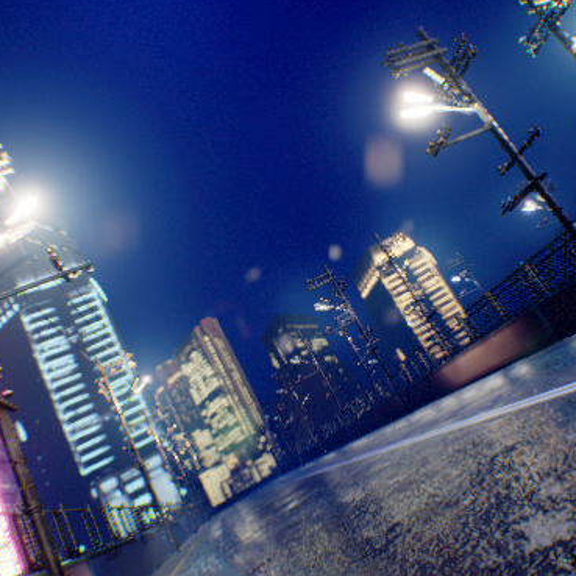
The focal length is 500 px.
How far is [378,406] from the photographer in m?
32.3

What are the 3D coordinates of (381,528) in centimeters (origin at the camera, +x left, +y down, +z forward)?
(-80, 204, 416)

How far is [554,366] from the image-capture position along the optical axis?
346 inches

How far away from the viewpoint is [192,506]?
173 ft

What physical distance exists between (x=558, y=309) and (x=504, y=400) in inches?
325

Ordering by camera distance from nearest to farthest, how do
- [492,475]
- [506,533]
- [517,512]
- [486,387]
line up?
[506,533]
[517,512]
[492,475]
[486,387]

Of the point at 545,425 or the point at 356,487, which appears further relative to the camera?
the point at 356,487

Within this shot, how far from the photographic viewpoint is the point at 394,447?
1141 centimetres

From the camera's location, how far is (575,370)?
674 centimetres

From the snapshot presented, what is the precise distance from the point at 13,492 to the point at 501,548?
54.0m

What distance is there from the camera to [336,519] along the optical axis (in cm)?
601

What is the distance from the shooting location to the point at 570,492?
8.21 feet

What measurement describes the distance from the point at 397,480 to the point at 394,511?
1.83 meters

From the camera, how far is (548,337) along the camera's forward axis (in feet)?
51.1

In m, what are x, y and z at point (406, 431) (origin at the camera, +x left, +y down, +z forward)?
(-3.47, 4.18, 14.20)

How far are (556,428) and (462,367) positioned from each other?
17.9 meters

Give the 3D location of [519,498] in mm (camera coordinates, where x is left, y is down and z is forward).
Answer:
(-1376, 1254, 2873)

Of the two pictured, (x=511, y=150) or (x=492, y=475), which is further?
(x=511, y=150)

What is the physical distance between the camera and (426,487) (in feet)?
15.5

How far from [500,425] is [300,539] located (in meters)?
2.79

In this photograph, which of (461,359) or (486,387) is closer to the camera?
(486,387)

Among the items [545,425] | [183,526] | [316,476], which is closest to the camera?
[545,425]

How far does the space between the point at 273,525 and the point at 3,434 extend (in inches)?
198
